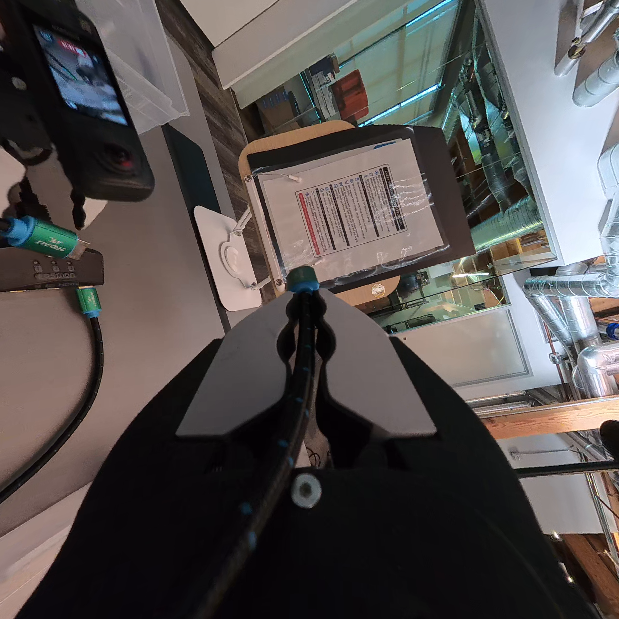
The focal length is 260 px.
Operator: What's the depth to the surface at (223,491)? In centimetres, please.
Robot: 5.0 centimeters
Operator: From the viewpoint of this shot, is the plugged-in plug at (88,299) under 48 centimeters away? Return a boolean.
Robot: true
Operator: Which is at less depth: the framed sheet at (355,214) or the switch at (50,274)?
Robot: the switch
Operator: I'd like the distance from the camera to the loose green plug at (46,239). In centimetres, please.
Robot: 20.7 centimeters
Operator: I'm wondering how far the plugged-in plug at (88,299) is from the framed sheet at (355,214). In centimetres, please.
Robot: 41.1 centimeters
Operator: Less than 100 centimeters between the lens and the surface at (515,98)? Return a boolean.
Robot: false
